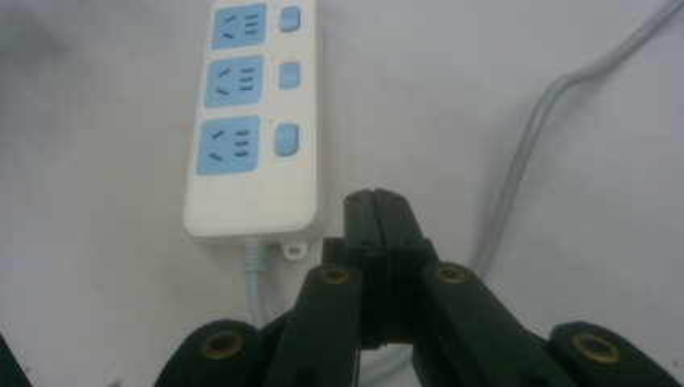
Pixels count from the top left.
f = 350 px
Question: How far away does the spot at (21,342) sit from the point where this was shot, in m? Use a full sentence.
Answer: Looking through the camera, the spot at (21,342) is about 0.196 m away.

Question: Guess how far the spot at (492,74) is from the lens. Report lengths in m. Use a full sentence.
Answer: The distance between the camera and the spot at (492,74) comes out to 0.219 m.

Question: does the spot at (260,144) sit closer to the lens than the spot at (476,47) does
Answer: yep

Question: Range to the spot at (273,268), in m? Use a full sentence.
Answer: Along the camera's viewing axis, the spot at (273,268) is 0.194 m out.

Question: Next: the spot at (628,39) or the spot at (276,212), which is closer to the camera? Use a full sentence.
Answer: Between the spot at (628,39) and the spot at (276,212), the one more in the foreground is the spot at (276,212).

